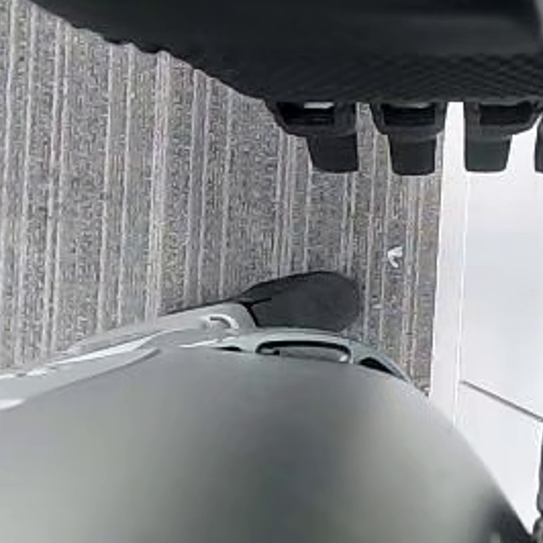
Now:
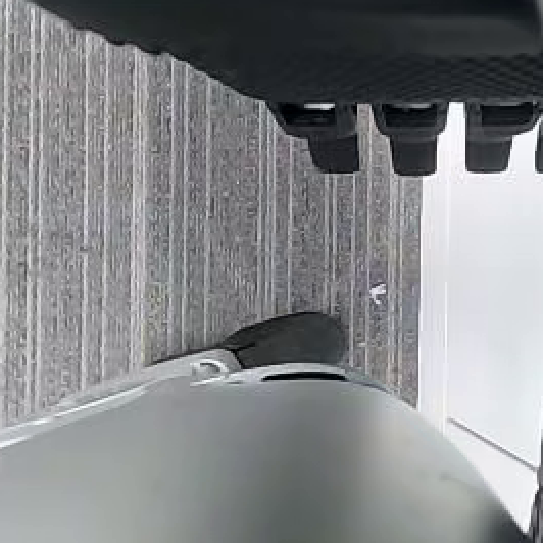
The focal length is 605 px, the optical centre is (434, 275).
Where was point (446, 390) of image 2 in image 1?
[460, 357]
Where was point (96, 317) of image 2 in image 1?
[114, 265]
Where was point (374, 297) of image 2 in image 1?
[391, 259]
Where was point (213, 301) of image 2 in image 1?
[229, 255]
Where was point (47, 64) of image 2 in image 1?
hidden
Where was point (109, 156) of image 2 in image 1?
[131, 104]
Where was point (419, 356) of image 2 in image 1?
[434, 321]
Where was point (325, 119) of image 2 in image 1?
on the gripper
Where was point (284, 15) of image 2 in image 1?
on the gripper
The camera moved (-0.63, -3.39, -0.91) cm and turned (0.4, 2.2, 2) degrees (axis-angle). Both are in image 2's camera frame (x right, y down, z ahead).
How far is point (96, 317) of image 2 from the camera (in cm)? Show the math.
Match in image 1: (114, 265)
Lens distortion: small
With the camera's turn undone = (114, 265) rotated by (-0.4, -2.2, -2) degrees = (84, 281)
Shift in y = 281 - 317 = -36 px
Pixels from centre = 281 - 275 = 6 px
Depth = (focal length × move down - pixels from centre × move ahead) / shift = (605 × (-3.39) - 6 × (-0.91)) / (-36) = (-2050.95 - (-5.46)) / (-36) = -2045.49 / (-36) = 56.8 cm
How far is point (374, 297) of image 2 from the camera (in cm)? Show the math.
Match in image 1: (391, 259)
Lens distortion: small
With the camera's turn undone = (391, 259) rotated by (-0.4, -2.2, -2) degrees = (367, 265)
Shift in y = 265 - 297 = -32 px
Pixels from centre = 265 - 275 = -10 px
Depth = (focal length × move down - pixels from centre × move ahead) / shift = (605 × (-3.39) - (-10) × (-0.91)) / (-32) = (-2050.95 - 9.1) / (-32) = -2060.05 / (-32) = 64.4 cm
